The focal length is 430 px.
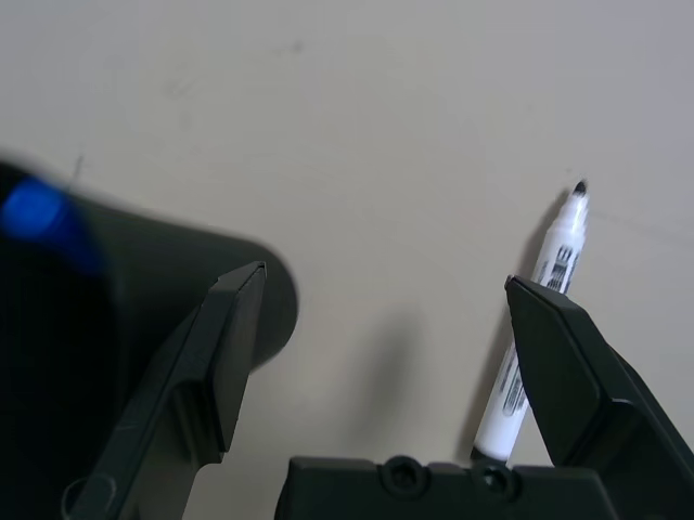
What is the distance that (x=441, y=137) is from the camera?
175mm

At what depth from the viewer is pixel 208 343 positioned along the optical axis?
8.2cm

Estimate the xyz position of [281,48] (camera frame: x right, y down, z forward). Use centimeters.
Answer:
(-2.9, -9.6, 19.2)

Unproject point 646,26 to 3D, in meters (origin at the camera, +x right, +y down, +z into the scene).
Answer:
(0.110, -0.087, 0.157)

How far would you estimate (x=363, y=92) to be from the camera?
0.600 ft

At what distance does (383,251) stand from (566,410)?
105 millimetres

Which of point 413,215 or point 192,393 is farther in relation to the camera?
point 413,215

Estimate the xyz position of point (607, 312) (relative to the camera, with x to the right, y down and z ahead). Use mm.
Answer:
(98, 19, 161)

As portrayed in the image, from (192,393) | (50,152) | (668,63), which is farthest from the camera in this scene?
(50,152)

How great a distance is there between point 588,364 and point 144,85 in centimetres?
22.0

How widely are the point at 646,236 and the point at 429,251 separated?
0.08 meters

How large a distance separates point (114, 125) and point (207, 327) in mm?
175

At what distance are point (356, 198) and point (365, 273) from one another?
0.106 ft

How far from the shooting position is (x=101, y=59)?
21.6 cm

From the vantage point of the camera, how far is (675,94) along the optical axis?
0.15m

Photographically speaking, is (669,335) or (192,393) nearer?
(192,393)

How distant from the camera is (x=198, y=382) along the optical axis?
0.07 meters

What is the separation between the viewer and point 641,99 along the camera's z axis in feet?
0.52

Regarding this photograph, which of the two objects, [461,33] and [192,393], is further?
[461,33]

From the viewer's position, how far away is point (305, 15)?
0.19 m

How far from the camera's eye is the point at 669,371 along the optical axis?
15.6 cm

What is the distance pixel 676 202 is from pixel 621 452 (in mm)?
119

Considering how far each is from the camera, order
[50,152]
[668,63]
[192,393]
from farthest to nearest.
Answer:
[50,152] → [668,63] → [192,393]
